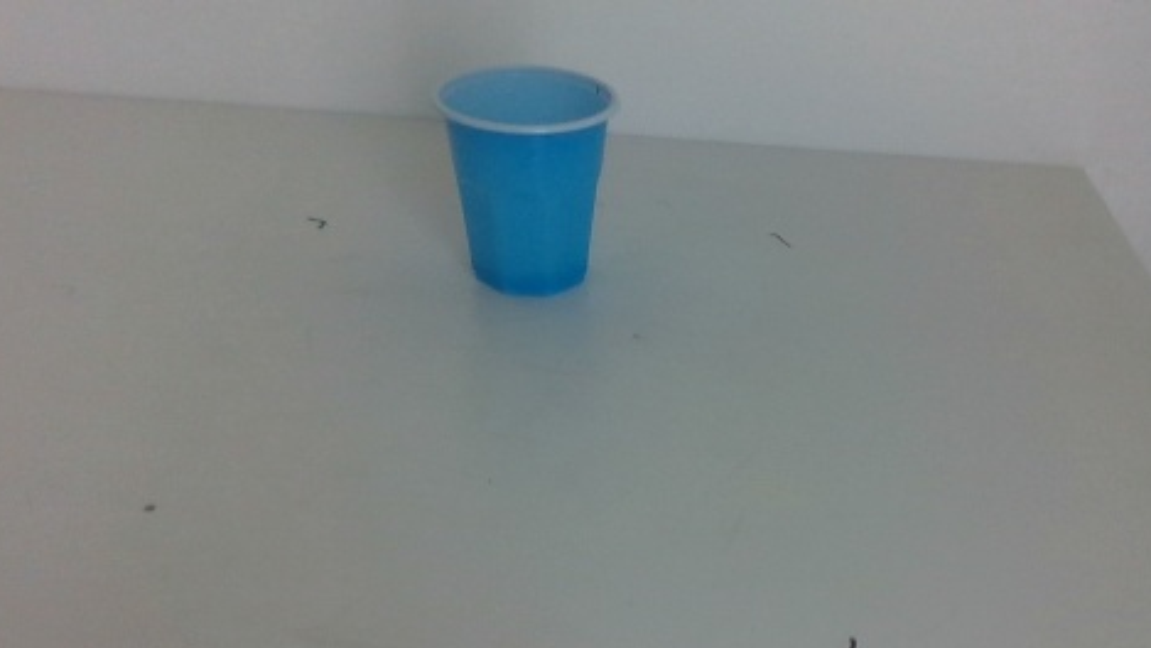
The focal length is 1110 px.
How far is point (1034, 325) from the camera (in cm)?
48.0
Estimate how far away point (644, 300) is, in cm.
47.6
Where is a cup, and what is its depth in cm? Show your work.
Position in the image: (516, 192)
Edges: (526, 67), (526, 293)
Apparent size = 293 − 67 = 226 px
Physical size ≈ 9.7 cm
Depth = focal length × physical size ÷ apparent size = 1110 × 9.7 ÷ 226 = 47.6 cm
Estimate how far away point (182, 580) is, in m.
0.325
